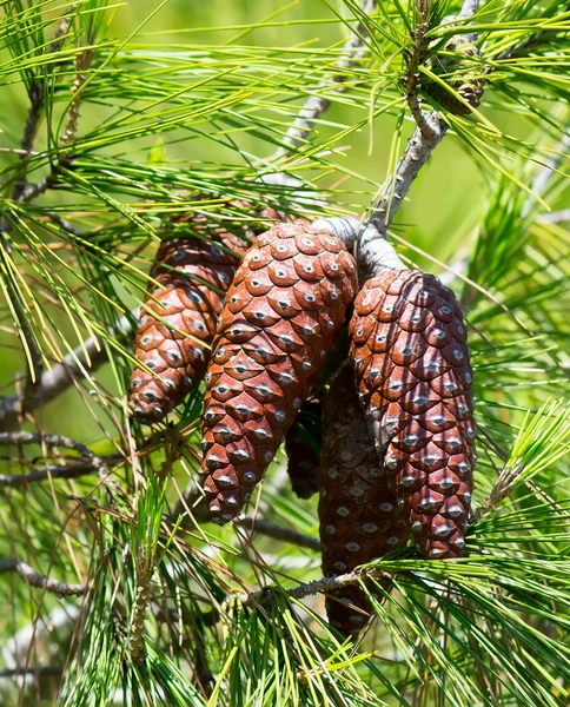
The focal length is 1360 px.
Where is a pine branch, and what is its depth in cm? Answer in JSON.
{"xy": [38, 110], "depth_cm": 51.7}
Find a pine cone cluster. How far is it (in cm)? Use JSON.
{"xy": [329, 398], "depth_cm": 46.1}
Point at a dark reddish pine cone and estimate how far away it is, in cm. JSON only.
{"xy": [271, 351], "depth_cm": 43.2}
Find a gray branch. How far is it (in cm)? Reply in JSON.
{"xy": [312, 586], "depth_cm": 44.0}
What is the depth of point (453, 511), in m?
0.417
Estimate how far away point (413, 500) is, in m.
0.419
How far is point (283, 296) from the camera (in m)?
0.435
